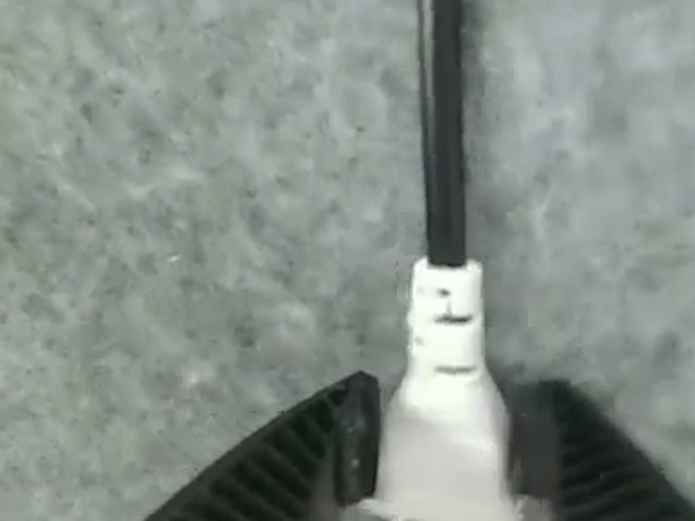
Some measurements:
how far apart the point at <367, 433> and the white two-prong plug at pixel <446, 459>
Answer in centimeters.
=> 1.2 centimeters.
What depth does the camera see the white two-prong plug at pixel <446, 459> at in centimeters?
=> 11.1 centimeters.
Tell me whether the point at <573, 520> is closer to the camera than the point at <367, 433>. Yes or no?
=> Yes.
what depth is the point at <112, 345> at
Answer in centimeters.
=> 14.8 centimeters.
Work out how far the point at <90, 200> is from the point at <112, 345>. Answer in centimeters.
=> 2.6 centimeters.
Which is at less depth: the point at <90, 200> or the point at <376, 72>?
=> The point at <376, 72>.
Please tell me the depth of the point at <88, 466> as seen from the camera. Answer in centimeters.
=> 16.1 centimeters.
